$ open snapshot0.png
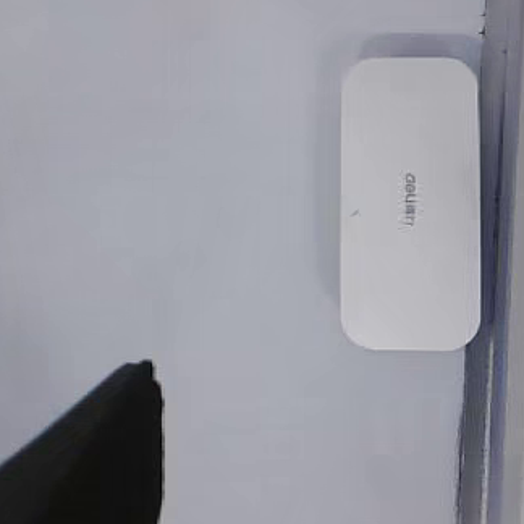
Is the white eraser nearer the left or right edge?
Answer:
right
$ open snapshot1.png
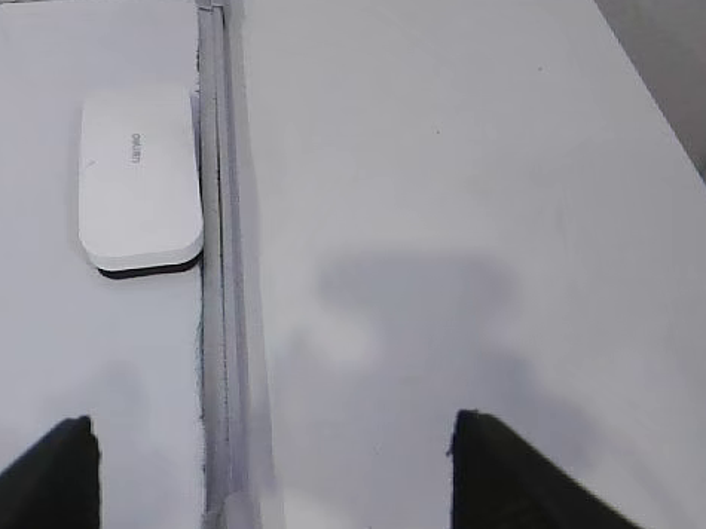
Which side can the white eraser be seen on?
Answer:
left
